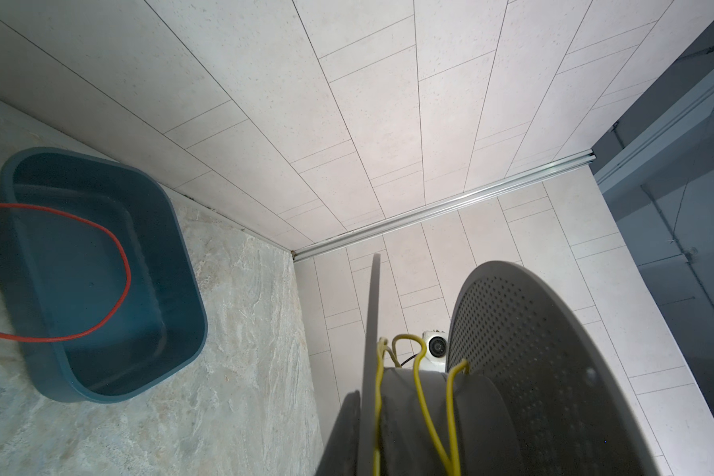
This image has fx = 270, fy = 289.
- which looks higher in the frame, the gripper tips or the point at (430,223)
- The point at (430,223)
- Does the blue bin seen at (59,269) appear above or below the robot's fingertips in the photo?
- Above
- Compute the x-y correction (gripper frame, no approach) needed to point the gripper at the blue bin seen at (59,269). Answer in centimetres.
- Left 32.8 centimetres / down 5.6 centimetres
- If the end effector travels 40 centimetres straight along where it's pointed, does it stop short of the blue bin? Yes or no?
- No
